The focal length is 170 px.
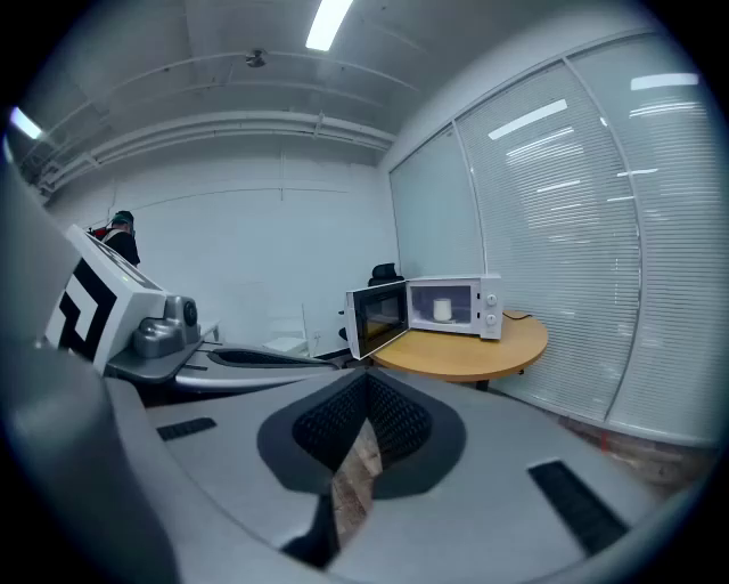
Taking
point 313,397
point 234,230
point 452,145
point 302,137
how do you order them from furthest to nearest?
point 302,137 > point 234,230 > point 452,145 > point 313,397

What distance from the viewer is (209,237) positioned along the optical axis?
1.519m

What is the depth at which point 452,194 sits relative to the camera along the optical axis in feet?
4.574

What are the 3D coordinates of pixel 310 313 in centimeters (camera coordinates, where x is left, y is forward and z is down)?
(68.4, 202.8, 30.2)

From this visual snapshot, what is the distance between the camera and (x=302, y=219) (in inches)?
77.76

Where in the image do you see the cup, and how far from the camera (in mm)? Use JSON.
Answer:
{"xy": [443, 307], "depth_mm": 768}

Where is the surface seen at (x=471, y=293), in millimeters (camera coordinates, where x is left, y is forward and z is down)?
(-464, 696, 24)

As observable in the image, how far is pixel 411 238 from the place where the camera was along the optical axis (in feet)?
6.583

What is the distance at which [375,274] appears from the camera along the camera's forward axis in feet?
7.260

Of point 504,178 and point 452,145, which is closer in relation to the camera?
point 504,178

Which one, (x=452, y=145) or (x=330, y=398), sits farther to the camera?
(x=452, y=145)

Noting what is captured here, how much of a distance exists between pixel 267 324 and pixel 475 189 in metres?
2.489

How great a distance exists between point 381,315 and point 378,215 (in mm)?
2079

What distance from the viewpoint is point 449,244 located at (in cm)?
154.4

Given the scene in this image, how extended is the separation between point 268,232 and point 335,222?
2.771 ft

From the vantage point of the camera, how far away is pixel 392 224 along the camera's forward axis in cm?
226.3

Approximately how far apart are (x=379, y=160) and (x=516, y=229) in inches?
86.57

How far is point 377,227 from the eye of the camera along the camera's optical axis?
2398mm
